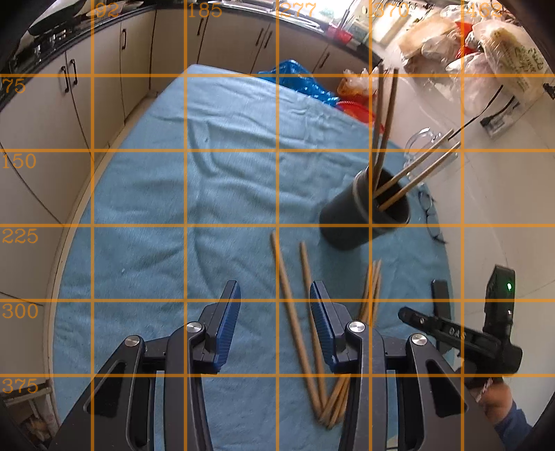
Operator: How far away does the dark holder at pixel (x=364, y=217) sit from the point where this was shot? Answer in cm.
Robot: Approximately 21.7 cm.
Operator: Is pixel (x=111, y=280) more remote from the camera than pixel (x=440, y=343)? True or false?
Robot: false
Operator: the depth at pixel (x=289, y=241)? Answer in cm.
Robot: The depth is 26.1 cm.
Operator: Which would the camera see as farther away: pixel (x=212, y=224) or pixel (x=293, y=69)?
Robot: Pixel (x=293, y=69) is farther.
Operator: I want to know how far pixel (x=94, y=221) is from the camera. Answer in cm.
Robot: 17.5 cm from the camera.
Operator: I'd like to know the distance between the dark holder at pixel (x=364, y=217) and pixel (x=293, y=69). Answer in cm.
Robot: Around 77.8 cm.
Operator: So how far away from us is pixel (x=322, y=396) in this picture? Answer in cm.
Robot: 18.7 cm, roughly.
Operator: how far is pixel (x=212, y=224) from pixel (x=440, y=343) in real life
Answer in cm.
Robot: 45.5 cm
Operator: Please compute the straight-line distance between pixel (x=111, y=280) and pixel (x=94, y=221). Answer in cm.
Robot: Roughly 7.2 cm.
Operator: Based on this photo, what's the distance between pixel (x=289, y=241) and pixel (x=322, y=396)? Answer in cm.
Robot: Estimated: 19.5 cm.
